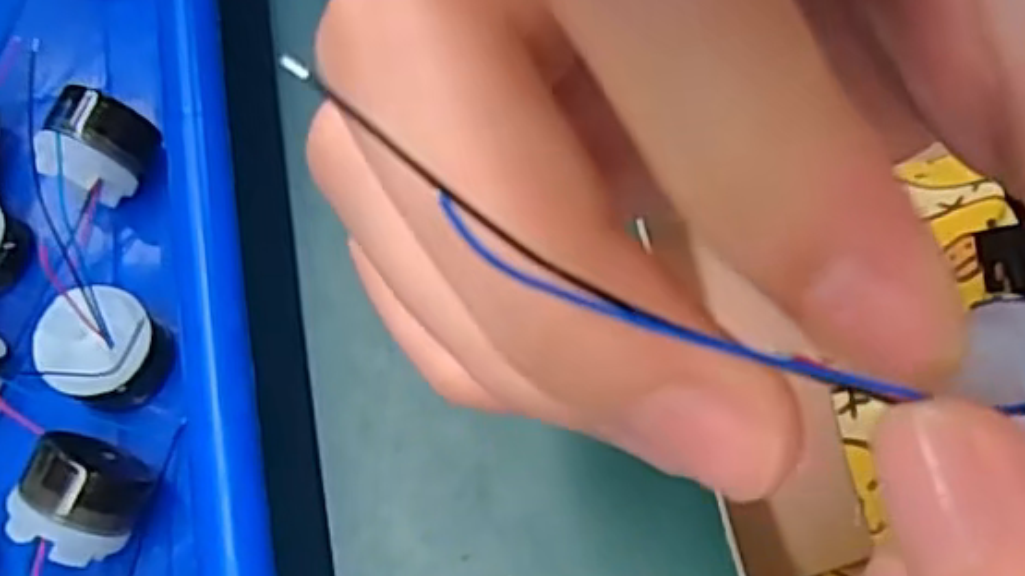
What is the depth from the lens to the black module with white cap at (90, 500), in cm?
19.2
